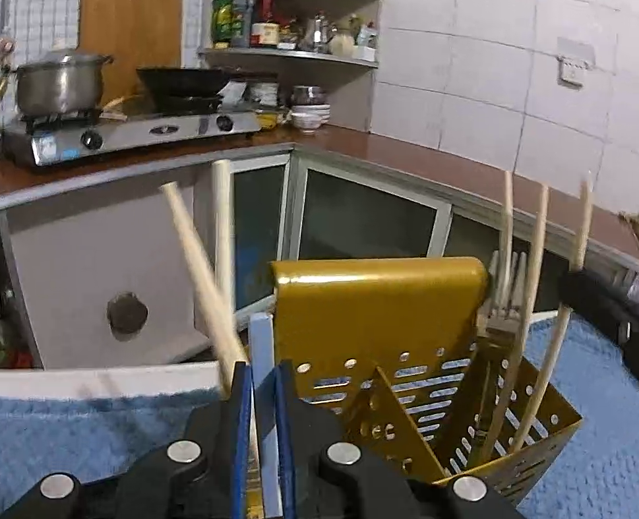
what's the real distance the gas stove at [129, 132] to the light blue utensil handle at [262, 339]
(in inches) ~37.2 inches
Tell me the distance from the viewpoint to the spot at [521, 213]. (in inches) ~36.1 inches
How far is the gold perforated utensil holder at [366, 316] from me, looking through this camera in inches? ~6.7 inches
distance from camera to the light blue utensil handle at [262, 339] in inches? ~4.9 inches
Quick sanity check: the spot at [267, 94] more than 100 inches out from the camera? nope
